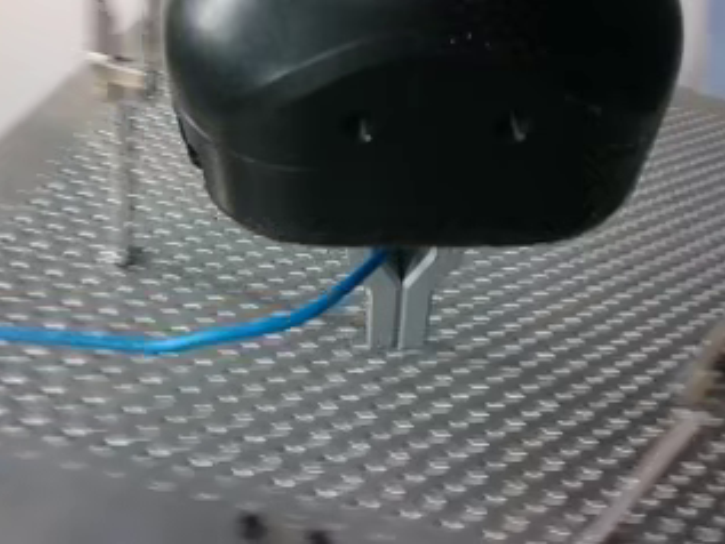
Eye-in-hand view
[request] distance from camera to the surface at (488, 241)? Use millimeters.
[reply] roughly 97 mm
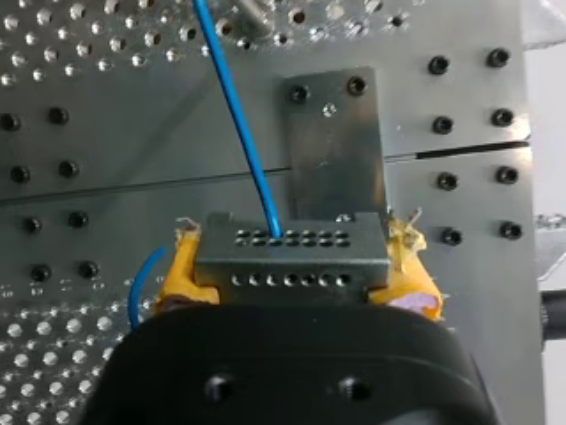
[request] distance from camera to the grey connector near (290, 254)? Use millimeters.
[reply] roughly 119 mm
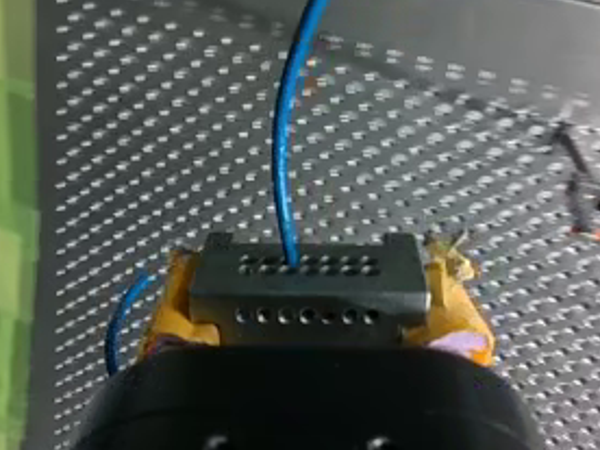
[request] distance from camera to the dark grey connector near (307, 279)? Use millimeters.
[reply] roughly 122 mm
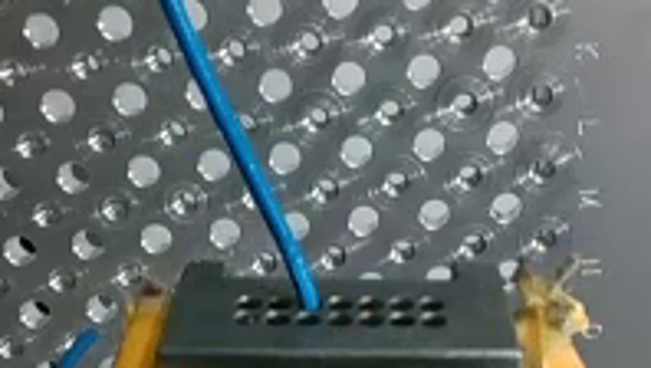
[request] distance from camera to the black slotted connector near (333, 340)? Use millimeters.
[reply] roughly 119 mm
